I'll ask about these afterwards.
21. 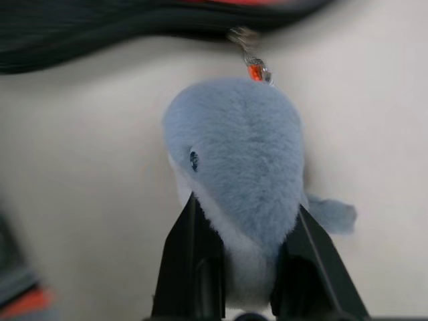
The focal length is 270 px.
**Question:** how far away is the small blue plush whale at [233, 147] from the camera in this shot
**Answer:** 0.065 m

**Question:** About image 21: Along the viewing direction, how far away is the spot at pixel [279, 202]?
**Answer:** 0.061 m

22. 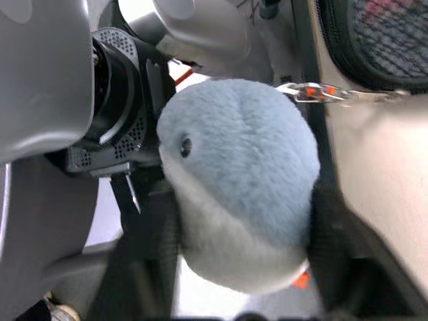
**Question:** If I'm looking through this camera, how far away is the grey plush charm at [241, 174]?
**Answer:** 0.071 m

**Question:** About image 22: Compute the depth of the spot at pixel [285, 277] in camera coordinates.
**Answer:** 0.084 m

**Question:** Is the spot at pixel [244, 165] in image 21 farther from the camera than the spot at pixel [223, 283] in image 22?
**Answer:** No

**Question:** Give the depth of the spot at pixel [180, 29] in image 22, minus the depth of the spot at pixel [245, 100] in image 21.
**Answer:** 0.185 m

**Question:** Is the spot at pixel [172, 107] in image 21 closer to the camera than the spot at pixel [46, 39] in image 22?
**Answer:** Yes

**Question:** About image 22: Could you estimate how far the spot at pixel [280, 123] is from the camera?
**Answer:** 0.077 m

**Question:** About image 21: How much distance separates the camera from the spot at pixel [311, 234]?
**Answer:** 0.062 m

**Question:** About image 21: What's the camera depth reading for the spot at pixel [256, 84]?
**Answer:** 0.075 m

